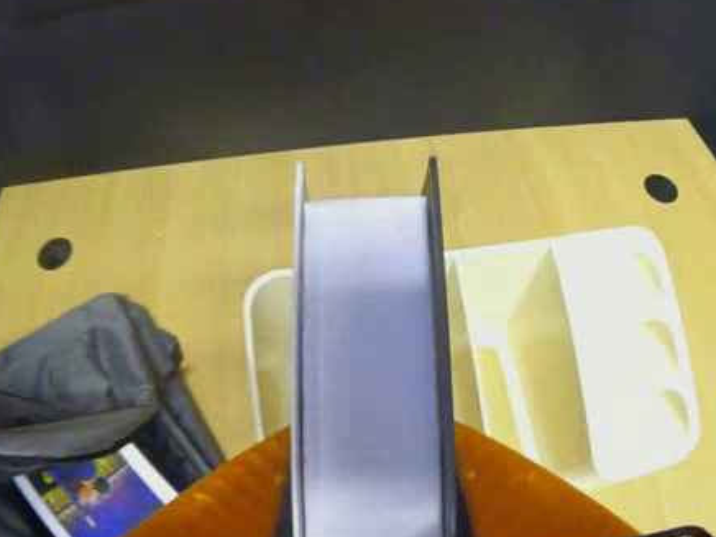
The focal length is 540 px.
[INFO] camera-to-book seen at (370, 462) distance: 118 millimetres
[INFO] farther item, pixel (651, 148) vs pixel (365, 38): pixel (651, 148)
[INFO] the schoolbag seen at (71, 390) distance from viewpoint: 441 millimetres
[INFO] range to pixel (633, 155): 677 millimetres
